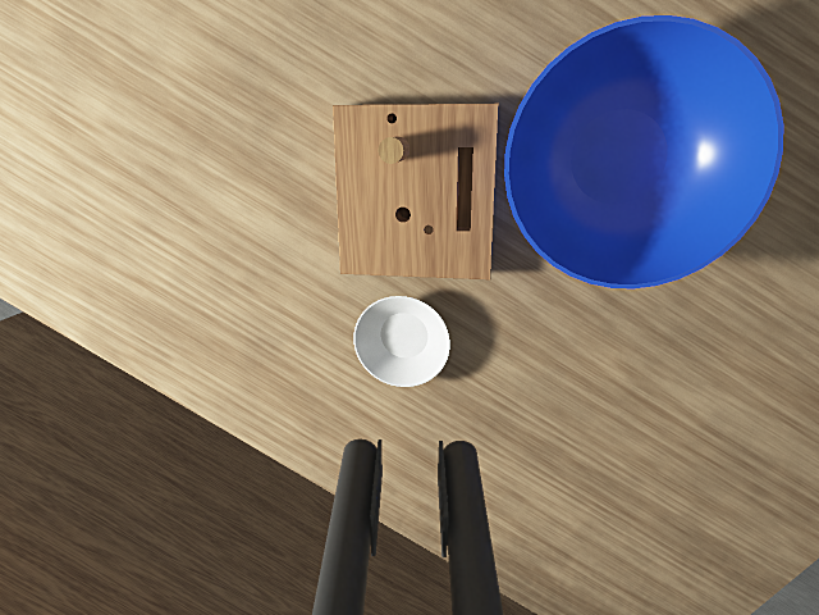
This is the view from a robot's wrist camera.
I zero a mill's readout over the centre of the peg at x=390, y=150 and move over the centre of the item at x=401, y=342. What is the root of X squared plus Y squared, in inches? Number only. 6.1
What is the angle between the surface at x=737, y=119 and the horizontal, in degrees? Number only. 59
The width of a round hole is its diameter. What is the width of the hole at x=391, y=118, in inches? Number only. 0.3
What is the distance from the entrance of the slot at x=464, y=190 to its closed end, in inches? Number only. 0.7
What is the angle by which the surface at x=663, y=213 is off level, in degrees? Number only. 39
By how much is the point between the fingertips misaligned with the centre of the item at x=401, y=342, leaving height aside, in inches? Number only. 4.2
